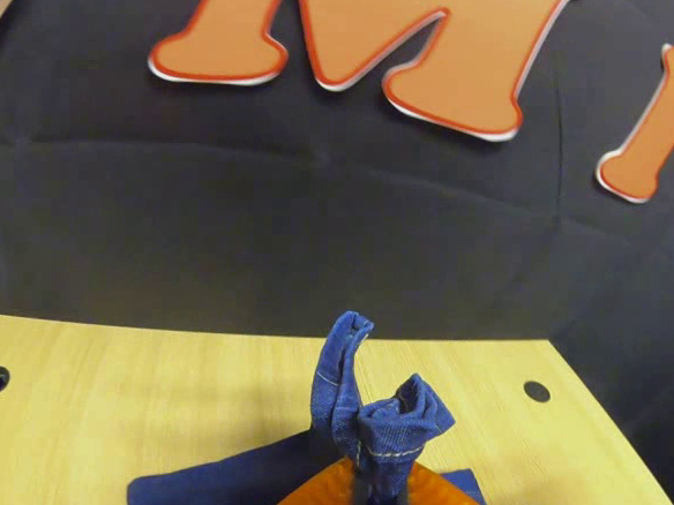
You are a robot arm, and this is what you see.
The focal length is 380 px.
Pixel (270, 360) sits 20.1 in from the camera.
Of the two, pixel (663, 349) and pixel (467, 227), the farther is pixel (663, 349).
By my estimate, pixel (421, 269) is 20.0 in from the camera.
The picture puts pixel (575, 240) at a depth of 19.9 in.
The depth of pixel (344, 121) is 14.4 in.
The distance from the camera to pixel (488, 70) is 13.1 in.
A string stretched from pixel (575, 240) to pixel (270, 360) would measure 20.6 in.
A string stretched from pixel (488, 70) to pixel (467, 227) would measure 9.3 in.
